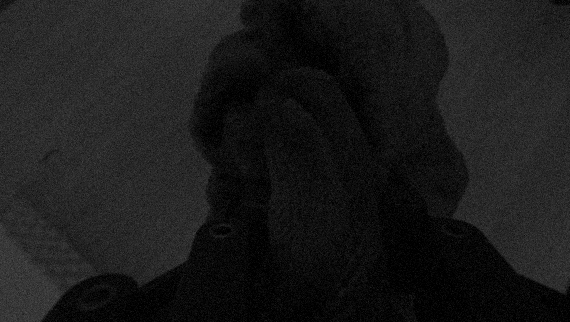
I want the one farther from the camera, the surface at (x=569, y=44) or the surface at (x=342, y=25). Ranking the surface at (x=569, y=44) and the surface at (x=342, y=25) by depth, the farther comes out as the surface at (x=569, y=44).
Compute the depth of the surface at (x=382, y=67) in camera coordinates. Looking through the camera, the surface at (x=382, y=67) is about 73mm away.
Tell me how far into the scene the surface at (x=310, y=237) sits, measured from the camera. The surface at (x=310, y=237) has a depth from the camera of 62mm.
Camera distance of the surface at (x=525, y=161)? Seen from the camera, the surface at (x=525, y=161) lies at a depth of 264mm.
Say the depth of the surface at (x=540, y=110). The depth of the surface at (x=540, y=110) is 275mm.
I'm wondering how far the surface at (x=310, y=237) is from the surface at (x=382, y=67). A straight line from the surface at (x=382, y=67) to the surface at (x=310, y=237) would be 41mm long.
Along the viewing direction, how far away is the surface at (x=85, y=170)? The surface at (x=85, y=170) is at a depth of 290mm.
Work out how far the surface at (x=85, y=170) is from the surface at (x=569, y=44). As the crow flies, the surface at (x=85, y=170) to the surface at (x=569, y=44) is 443mm.
